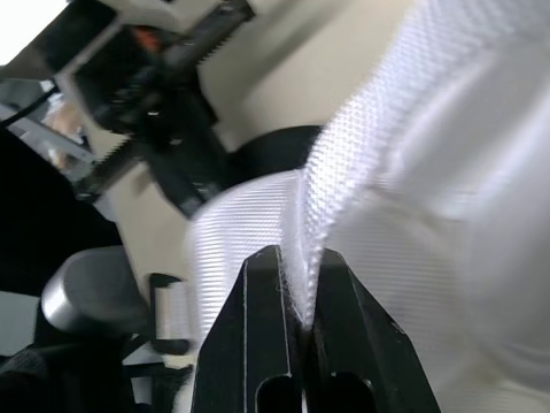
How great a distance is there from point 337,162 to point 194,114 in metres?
0.13

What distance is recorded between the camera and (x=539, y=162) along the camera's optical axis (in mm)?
133

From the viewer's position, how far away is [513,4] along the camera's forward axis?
7.4 cm

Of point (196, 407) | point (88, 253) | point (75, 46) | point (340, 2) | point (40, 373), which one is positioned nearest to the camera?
point (196, 407)

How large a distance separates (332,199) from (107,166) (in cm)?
18.0

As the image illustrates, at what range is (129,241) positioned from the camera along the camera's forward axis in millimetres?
252

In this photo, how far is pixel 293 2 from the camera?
0.27 meters

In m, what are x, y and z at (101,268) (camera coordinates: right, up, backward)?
(-0.168, -0.060, -0.424)

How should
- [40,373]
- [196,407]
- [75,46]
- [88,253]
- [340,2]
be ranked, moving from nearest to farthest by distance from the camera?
[196,407], [75,46], [340,2], [40,373], [88,253]

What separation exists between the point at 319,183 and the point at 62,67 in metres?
0.14

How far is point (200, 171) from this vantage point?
186mm

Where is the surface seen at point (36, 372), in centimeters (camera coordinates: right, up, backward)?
(-18.5, -12.8, -33.2)

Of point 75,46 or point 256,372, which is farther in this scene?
point 75,46

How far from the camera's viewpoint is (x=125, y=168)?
0.729 ft

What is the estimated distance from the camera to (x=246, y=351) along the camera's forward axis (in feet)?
0.21

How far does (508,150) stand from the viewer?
0.447ft

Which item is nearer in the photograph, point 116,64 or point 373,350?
point 373,350

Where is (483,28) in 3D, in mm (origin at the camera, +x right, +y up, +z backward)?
(34, 29, -73)

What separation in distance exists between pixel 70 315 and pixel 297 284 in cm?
38.9

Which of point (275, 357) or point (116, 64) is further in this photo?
point (116, 64)

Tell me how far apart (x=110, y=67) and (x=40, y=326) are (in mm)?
328

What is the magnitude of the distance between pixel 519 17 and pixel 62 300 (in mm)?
419

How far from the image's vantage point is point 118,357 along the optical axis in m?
0.41
